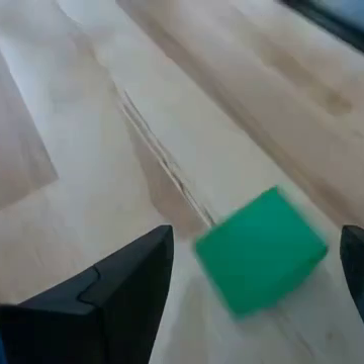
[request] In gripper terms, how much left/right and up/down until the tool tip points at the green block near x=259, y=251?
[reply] left: 0.001 meters, then down: 0.002 meters
